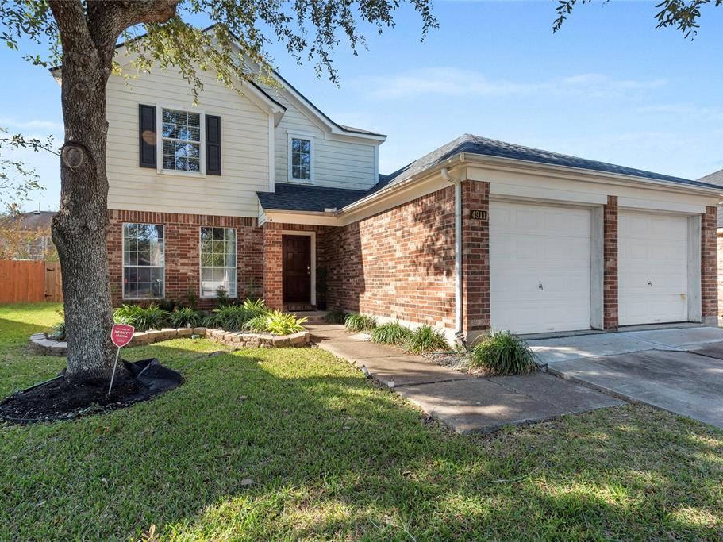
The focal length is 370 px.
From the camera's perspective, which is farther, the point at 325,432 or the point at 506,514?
the point at 325,432

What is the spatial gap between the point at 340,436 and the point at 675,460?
2.65 metres

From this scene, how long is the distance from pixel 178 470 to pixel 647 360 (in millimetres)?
6457

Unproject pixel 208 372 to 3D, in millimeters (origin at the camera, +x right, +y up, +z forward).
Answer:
(-2277, -1506, 5418)

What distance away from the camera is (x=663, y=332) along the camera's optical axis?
7.60m

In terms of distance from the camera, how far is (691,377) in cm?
509

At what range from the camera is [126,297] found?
9382mm

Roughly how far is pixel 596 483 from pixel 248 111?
11.1 meters

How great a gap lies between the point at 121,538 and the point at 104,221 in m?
3.84

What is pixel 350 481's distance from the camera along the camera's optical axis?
2.65 m

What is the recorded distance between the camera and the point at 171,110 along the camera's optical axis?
9763mm

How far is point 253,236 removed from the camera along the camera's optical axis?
10.6 metres

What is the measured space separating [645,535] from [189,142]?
36.5 ft

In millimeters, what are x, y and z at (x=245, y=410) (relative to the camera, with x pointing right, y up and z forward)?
(-1250, -1501, 3945)

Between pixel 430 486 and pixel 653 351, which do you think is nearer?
pixel 430 486

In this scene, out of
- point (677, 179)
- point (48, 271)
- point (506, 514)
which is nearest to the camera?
point (506, 514)

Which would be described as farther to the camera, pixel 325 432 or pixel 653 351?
pixel 653 351

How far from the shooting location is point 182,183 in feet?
32.3

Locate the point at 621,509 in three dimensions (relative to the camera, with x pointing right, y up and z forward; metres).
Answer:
(1.62, -1.49, 2.40)

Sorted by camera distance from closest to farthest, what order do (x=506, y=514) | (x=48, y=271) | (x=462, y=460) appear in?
1. (x=506, y=514)
2. (x=462, y=460)
3. (x=48, y=271)

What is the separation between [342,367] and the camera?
223 inches

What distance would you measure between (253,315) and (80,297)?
14.3 ft

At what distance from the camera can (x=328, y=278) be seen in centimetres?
1185
